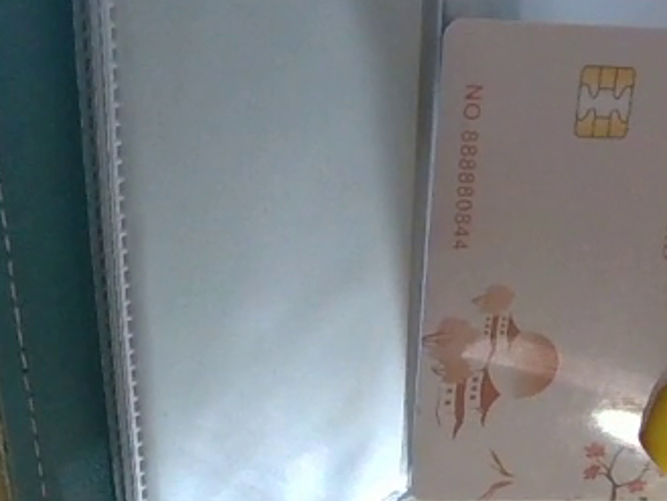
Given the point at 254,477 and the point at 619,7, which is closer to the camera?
the point at 254,477

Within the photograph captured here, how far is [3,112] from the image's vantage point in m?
0.088

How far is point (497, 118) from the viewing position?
125mm

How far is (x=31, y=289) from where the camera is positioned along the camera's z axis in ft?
0.309

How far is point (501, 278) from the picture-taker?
0.135 m

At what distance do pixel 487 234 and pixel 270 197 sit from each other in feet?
0.138

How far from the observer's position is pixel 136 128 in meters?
0.094

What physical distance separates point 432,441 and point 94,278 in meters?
0.073

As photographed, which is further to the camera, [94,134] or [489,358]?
[489,358]

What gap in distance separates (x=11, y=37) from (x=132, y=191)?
21 millimetres

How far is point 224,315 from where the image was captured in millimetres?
106

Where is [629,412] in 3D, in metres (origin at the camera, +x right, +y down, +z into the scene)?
(0.055, 0.030, 0.144)

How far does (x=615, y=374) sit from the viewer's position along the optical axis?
0.464ft

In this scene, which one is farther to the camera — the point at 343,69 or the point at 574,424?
the point at 574,424

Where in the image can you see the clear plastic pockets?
(256, 240)

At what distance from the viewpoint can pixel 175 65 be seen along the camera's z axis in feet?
0.312

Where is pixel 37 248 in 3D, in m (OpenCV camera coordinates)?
(-0.034, 0.000, 0.093)
